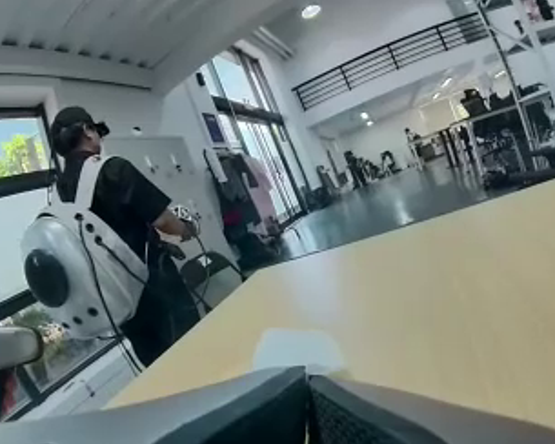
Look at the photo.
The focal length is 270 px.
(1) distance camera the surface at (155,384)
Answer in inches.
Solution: 16.2 inches
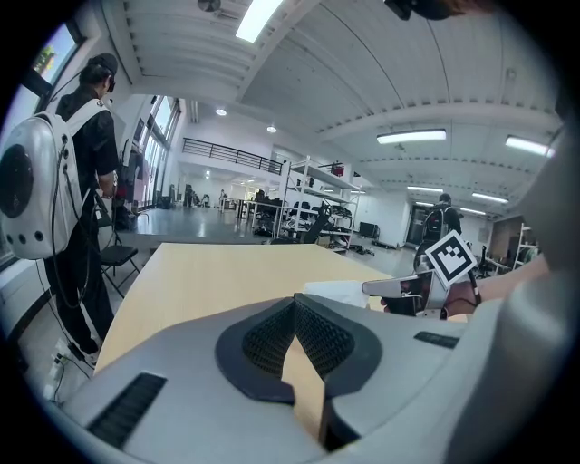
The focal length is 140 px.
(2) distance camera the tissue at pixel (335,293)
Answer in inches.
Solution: 9.3 inches
